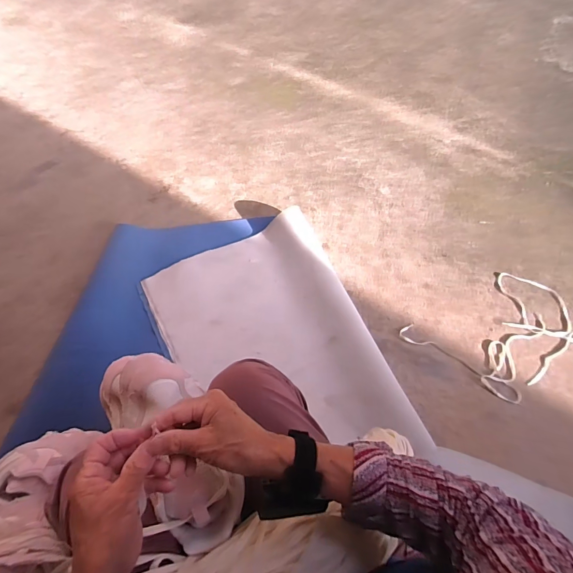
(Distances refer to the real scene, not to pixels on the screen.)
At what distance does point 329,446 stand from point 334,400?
0.648m

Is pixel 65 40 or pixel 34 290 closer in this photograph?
pixel 34 290

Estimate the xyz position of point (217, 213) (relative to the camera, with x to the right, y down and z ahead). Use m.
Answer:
(-0.245, -0.262, 1.272)

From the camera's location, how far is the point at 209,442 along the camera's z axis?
1.102 feet

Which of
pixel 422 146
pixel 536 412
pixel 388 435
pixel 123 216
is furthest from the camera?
pixel 422 146

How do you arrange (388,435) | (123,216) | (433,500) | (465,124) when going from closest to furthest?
(433,500), (388,435), (123,216), (465,124)

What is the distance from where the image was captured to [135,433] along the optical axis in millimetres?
363

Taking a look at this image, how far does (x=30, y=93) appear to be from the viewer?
159.2 centimetres

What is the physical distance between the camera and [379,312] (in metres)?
1.121

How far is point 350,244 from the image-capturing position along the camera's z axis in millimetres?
1264

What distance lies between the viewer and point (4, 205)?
1247mm

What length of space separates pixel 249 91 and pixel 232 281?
1137mm

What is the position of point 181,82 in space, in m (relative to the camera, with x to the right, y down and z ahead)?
(-0.518, -1.003, 1.745)

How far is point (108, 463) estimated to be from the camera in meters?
0.348

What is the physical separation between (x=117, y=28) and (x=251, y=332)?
2032 mm

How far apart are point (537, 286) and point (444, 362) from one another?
537 mm

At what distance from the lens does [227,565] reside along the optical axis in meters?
0.395

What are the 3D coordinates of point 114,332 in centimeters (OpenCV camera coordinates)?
(-45.5, 12.1, 93.6)

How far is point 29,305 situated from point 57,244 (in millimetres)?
249

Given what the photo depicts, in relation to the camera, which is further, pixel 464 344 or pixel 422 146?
pixel 422 146

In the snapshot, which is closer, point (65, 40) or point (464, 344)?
point (464, 344)

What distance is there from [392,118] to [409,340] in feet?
4.081

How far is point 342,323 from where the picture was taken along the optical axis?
995 mm
